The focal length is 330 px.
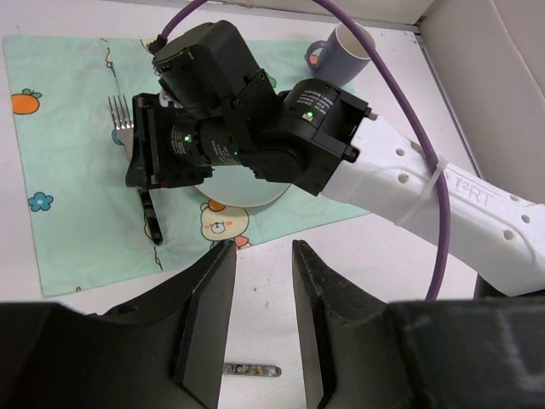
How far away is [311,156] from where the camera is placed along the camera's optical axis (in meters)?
0.249

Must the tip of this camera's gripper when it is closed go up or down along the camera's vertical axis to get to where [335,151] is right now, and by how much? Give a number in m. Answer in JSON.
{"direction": "up", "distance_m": 0.058}

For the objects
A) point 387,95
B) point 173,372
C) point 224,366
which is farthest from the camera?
point 387,95

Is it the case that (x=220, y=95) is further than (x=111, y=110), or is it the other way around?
(x=111, y=110)

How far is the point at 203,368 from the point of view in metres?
0.089

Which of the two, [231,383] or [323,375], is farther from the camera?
[231,383]

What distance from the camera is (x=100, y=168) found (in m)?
0.435

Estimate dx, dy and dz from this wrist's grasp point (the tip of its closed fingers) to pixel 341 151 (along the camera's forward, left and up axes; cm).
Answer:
(9.2, -5.4, 5.8)

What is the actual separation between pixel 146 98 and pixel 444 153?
62.9cm

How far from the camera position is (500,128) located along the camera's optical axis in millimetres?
734

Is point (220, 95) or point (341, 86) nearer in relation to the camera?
point (220, 95)

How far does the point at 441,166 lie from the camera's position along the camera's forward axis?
0.244 meters

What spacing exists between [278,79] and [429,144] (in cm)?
40.9

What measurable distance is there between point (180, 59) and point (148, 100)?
11.0cm

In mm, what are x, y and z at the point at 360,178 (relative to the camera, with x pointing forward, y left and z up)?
(251, -65, 23)

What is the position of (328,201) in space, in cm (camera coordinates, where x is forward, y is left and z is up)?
(55.7, -8.9, 1.3)

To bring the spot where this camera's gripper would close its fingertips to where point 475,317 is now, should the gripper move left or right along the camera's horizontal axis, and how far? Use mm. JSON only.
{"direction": "right", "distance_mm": 26}

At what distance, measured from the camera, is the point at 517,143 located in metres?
0.709

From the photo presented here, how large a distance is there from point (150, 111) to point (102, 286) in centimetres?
21.7

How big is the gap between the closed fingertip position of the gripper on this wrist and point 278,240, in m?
0.354

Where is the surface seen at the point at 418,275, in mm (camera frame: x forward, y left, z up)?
(583, -252, -116)

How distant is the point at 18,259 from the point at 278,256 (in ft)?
1.050

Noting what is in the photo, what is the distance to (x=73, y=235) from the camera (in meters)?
0.400

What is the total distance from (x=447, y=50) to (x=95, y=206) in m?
0.855

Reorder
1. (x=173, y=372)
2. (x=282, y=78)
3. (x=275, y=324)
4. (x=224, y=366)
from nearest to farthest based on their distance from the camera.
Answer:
(x=173, y=372)
(x=224, y=366)
(x=275, y=324)
(x=282, y=78)

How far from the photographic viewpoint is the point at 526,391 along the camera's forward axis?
0.029 m

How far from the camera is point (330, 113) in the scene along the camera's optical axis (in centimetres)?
25.5
